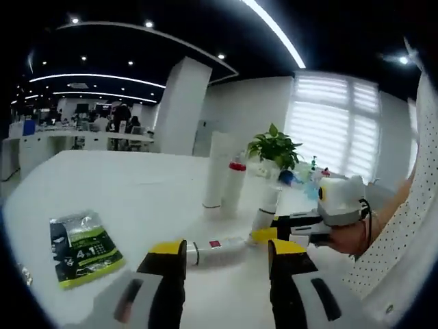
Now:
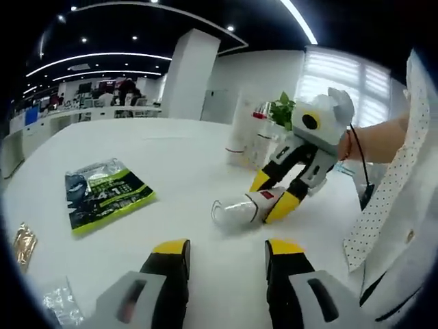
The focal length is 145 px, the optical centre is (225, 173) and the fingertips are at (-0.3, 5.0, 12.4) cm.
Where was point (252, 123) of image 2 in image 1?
[230, 175]
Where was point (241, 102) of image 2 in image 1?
[216, 156]
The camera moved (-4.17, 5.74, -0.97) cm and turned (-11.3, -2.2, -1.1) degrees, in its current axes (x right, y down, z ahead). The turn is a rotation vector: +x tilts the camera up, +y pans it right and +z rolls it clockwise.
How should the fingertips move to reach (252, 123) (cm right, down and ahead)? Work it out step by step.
Same point in image 1: (230, 175)
Lens distortion: too large to triangulate
Depth ≈ 31.2 cm
Right of the camera ≈ 6.3 cm
Down from the camera ≈ -11.5 cm
From the fingertips = (right, down, depth) - fingertips = (6.3, -11.5, 31.2) - (-0.3, 5.0, 12.4) = (6.6, -16.5, 18.8) cm
Between the fingers? no
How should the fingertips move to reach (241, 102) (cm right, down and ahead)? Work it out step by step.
Same point in image 1: (216, 156)
Lens distortion: too large to triangulate
Depth ≈ 27.7 cm
Right of the camera ≈ 3.5 cm
Down from the camera ≈ -14.9 cm
From the fingertips = (right, down, depth) - fingertips = (3.5, -14.9, 27.7) - (-0.3, 5.0, 12.4) = (3.8, -19.9, 15.3) cm
Between the fingers? no
